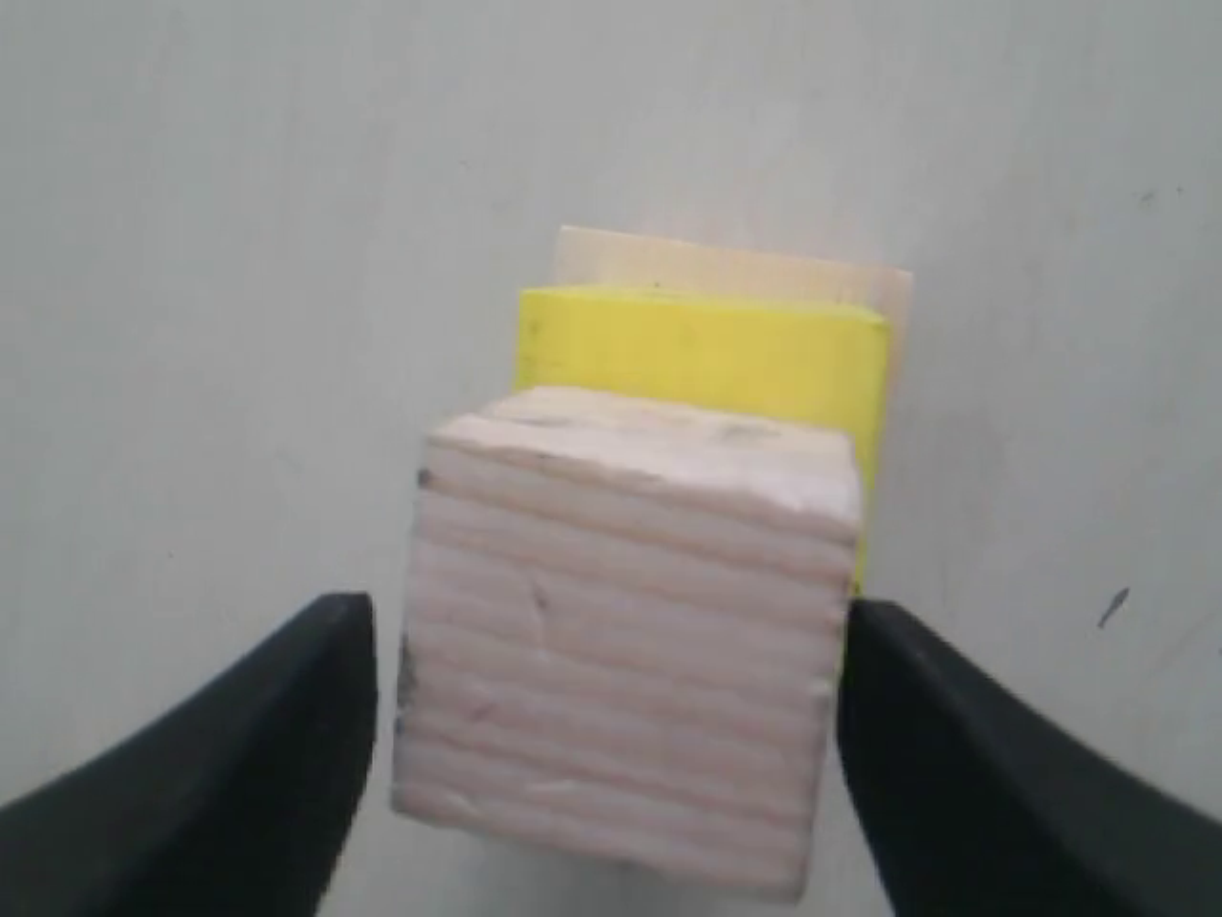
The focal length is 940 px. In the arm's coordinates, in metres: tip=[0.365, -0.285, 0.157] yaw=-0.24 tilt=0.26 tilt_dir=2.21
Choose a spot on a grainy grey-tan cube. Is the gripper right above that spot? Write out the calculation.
Grainy grey-tan cube: pixel (623, 652)
Spot straight below the gripper: (620, 666)
Offset right in the image ~ 0.004 m
Offset up in the image ~ 0.010 m
Image right, in the arm's axes = (cos(yaw), sin(yaw)) = (cos(-0.24), sin(-0.24)) = (0.971, -0.238)
Image up, in the arm's axes = (-sin(yaw), cos(yaw)) = (0.238, 0.971)
Move = offset right * image right + offset up * image up = 0.004 * (0.971, -0.238) + 0.010 * (0.238, 0.971) = (0.006, 0.009) m
Target = tip + move = (0.365, -0.285) + (0.006, 0.009) = (0.371, -0.276) m
Distance to move = sqrt(0.006**2 + 0.009**2) = 0.011 m
Lined up (within 0.02 m)? 0.011 < 0.02, so yes
